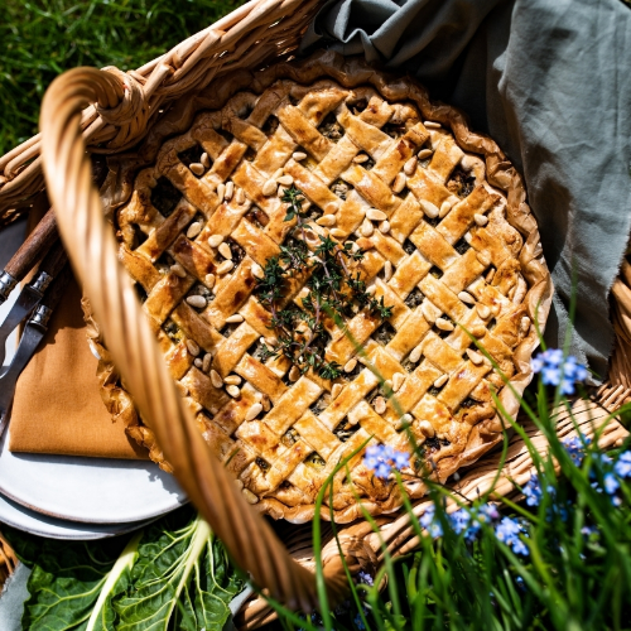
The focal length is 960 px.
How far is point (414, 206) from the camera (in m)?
0.59
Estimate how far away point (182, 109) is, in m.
0.59
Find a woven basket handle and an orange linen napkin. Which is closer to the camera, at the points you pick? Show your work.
Woven basket handle: pixel (143, 345), depth ~ 43.7 cm
Orange linen napkin: pixel (66, 395), depth ~ 61.4 cm
Depths: 43.7 < 61.4
Closer: woven basket handle
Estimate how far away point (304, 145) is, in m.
0.59
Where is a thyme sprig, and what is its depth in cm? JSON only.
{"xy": [319, 295], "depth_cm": 57.1}
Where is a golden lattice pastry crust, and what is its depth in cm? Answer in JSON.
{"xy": [409, 265], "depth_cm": 58.7}
